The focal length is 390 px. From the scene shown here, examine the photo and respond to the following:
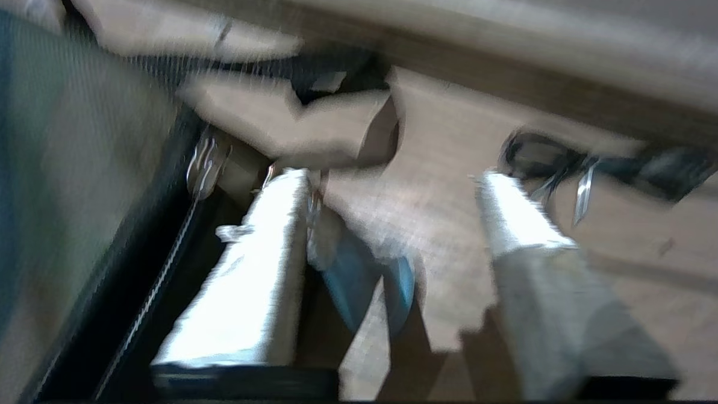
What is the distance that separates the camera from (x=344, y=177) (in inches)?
11.16

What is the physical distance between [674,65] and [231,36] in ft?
1.005

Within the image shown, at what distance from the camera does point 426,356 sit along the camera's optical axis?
0.799 ft

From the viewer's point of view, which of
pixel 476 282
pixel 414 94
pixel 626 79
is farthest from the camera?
pixel 414 94

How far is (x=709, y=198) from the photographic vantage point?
23.8cm

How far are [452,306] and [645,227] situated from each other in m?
0.131

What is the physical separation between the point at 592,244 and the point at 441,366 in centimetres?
12.3

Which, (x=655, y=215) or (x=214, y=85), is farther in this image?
(x=214, y=85)

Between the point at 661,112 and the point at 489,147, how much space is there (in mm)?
98

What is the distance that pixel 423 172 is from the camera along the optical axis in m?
0.276

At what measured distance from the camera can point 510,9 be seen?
212 mm

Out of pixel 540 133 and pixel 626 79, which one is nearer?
pixel 626 79

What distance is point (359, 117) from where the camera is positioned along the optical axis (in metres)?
0.291

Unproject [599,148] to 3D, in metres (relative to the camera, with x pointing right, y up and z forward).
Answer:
(0.157, 0.035, 0.252)

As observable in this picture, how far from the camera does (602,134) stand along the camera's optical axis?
0.823 ft

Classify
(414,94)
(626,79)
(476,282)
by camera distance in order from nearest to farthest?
1. (626,79)
2. (476,282)
3. (414,94)

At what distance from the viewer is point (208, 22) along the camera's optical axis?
0.336 m

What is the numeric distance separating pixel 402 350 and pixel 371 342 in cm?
2.1

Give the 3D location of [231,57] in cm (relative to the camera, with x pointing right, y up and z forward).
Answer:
(-10.6, 11.9, 32.2)

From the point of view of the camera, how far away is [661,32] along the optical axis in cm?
18.6

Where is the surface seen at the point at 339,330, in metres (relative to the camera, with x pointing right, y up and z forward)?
(-0.013, -0.086, 0.258)

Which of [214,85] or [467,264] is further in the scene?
[214,85]

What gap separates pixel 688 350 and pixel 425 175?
18.6cm
